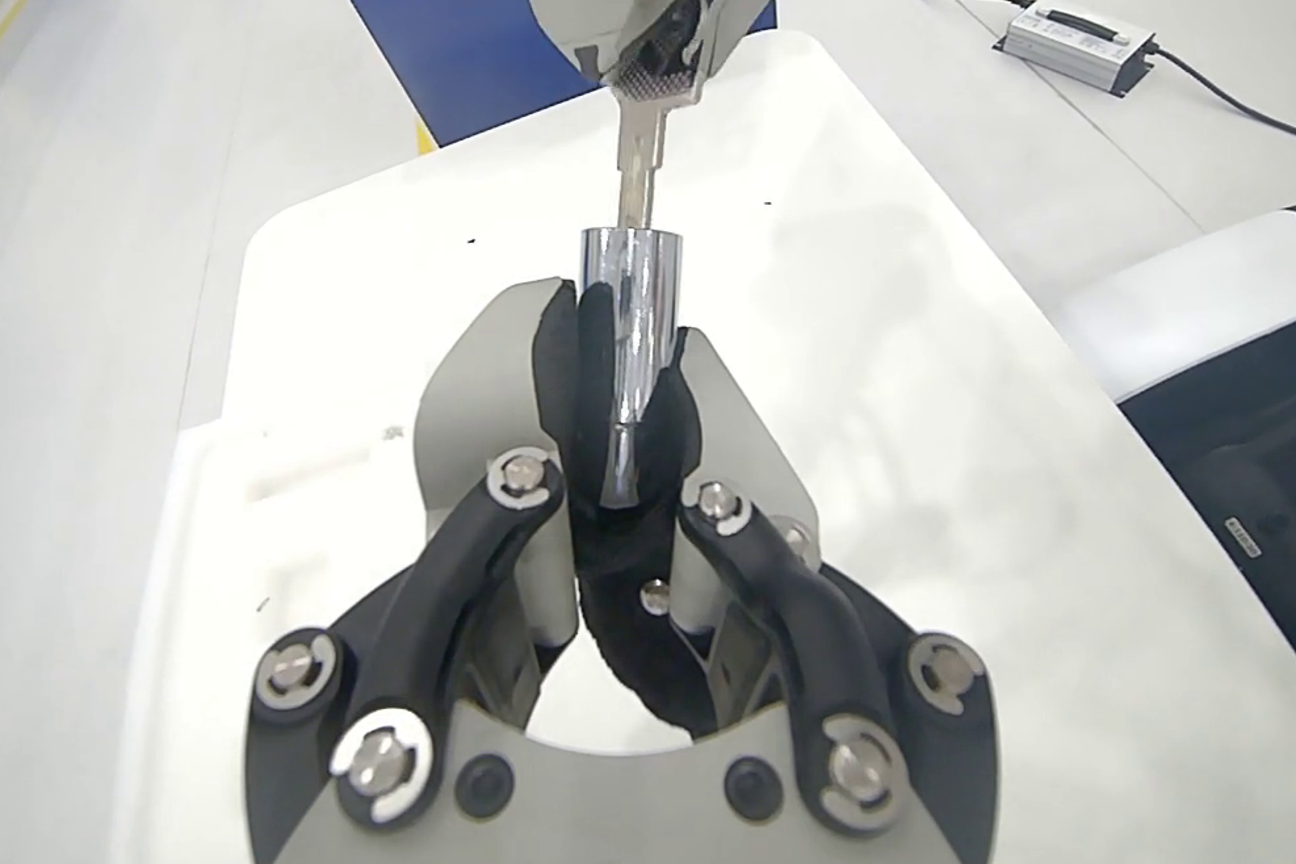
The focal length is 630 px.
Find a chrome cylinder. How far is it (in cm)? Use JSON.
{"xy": [637, 263], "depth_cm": 11.4}
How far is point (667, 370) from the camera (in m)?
0.114
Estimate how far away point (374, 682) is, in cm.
6.6
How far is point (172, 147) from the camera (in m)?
1.958
